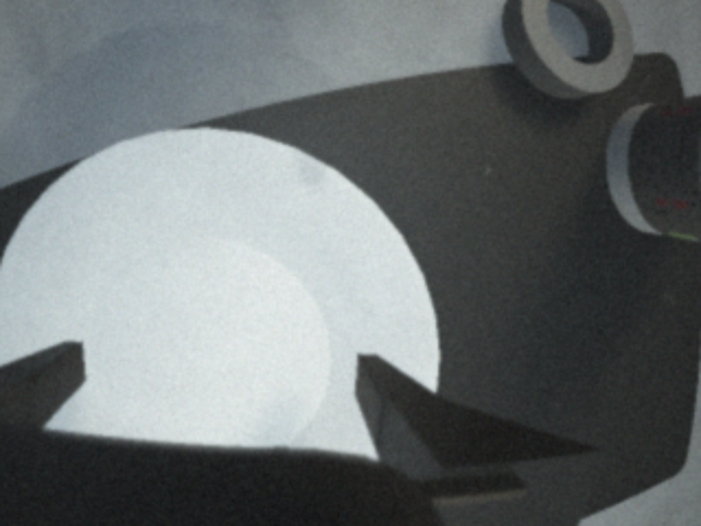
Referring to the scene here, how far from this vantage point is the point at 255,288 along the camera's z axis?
0.17 m

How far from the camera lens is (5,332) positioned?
145 mm

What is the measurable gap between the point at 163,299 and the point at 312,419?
0.07m

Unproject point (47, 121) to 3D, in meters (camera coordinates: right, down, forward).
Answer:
(-0.116, -0.057, 0.155)

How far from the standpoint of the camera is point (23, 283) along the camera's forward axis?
146mm

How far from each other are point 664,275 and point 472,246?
106mm

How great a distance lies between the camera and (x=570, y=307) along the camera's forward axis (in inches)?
7.57

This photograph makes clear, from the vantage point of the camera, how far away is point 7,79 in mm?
149

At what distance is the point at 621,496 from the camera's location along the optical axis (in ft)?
0.71

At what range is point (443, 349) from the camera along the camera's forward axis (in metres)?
0.19

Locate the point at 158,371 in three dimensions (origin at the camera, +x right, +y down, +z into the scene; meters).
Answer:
(-0.073, 0.042, 0.171)

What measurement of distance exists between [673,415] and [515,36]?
20.5 centimetres

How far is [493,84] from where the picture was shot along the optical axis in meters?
0.17
